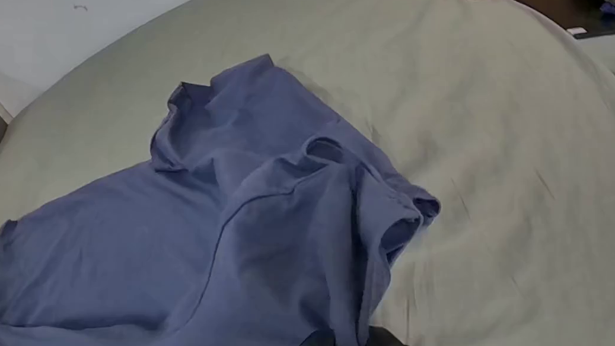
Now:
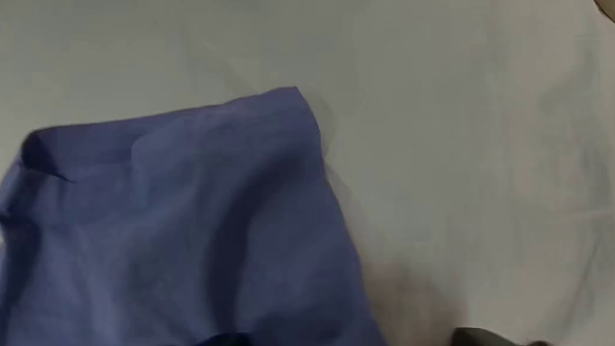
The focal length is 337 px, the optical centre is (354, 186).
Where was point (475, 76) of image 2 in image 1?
[334, 44]
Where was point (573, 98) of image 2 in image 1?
[390, 33]
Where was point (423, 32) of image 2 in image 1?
[313, 37]
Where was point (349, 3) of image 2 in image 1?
[280, 38]
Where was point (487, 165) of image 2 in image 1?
[331, 68]
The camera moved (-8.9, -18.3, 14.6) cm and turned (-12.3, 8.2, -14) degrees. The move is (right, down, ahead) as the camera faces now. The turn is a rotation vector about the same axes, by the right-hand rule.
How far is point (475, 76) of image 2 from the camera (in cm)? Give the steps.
Match in image 1: (334, 44)
Lens distortion: too large to triangulate
Depth ≈ 17.3 cm
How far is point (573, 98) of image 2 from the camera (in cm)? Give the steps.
Match in image 1: (390, 33)
Lens distortion: too large to triangulate
Depth ≈ 17.1 cm
